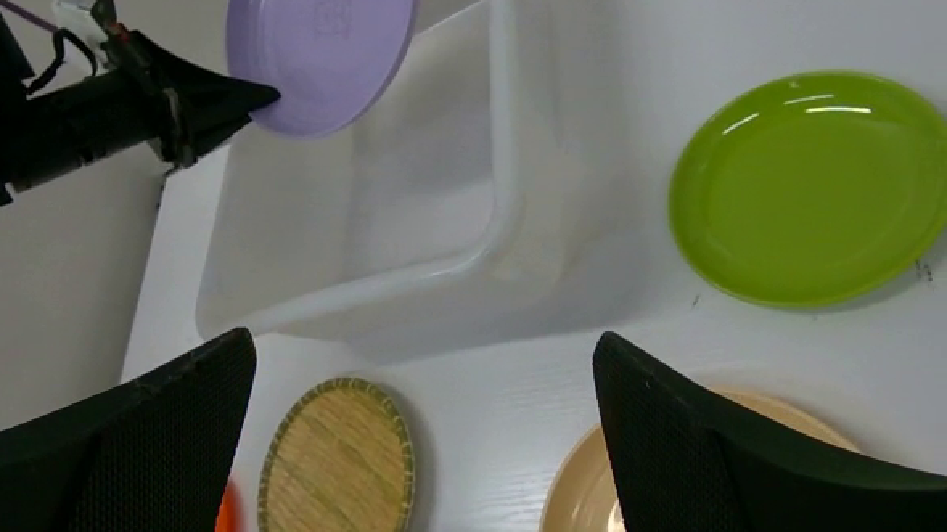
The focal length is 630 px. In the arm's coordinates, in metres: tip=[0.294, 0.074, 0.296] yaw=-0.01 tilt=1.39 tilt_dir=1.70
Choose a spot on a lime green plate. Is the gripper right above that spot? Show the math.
Lime green plate: at (809, 192)
Where the gripper would land: (756, 479)
Offset right in the image ≈ 0.065 m
Offset up in the image ≈ 0.157 m
Image right, in the arm's axes = (cos(yaw), sin(yaw)) = (cos(-0.01), sin(-0.01)) = (1.000, -0.010)
Image up, in the arm's axes = (-sin(yaw), cos(yaw)) = (0.010, 1.000)
Move = offset right · image right + offset up · image up = 0.065 · (1.000, -0.010) + 0.157 · (0.010, 1.000) = (0.067, 0.156) m
New position = tip + move = (0.294, 0.074) + (0.067, 0.156) = (0.361, 0.230) m
Length of the move = √(0.067² + 0.156²) = 0.170 m
Lined up (within 0.02 m)? 0.170 ≥ 0.02, so no
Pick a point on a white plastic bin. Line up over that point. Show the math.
White plastic bin: at (438, 208)
Where the gripper would land: (756, 479)
Offset right in the image ≈ -0.217 m
Offset up in the image ≈ 0.251 m
Image right, in the arm's axes = (cos(yaw), sin(yaw)) = (cos(-0.01), sin(-0.01)) = (1.000, -0.010)
Image up, in the arm's axes = (-sin(yaw), cos(yaw)) = (0.010, 1.000)
Move = offset right · image right + offset up · image up = -0.217 · (1.000, -0.010) + 0.251 · (0.010, 1.000) = (-0.214, 0.253) m
New position = tip + move = (0.294, 0.074) + (-0.214, 0.253) = (0.080, 0.327) m
Length of the move = √((-0.214)² + 0.253²) = 0.331 m
Lined up already (within 0.02 m)? 0.331 ≥ 0.02, so no
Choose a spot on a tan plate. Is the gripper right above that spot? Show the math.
Tan plate: at (338, 476)
Where the gripper would land: (756, 479)
Offset right in the image ≈ -0.321 m
Offset up in the image ≈ 0.029 m
Image right, in the arm's axes = (cos(yaw), sin(yaw)) = (cos(-0.01), sin(-0.01)) = (1.000, -0.010)
Image up, in the arm's axes = (-sin(yaw), cos(yaw)) = (0.010, 1.000)
Move = offset right · image right + offset up · image up = -0.321 · (1.000, -0.010) + 0.029 · (0.010, 1.000) = (-0.321, 0.032) m
New position = tip + move = (0.294, 0.074) + (-0.321, 0.032) = (-0.027, 0.106) m
Length of the move = √((-0.321)² + 0.032²) = 0.323 m
Lined up (within 0.02 m)? 0.323 ≥ 0.02, so no
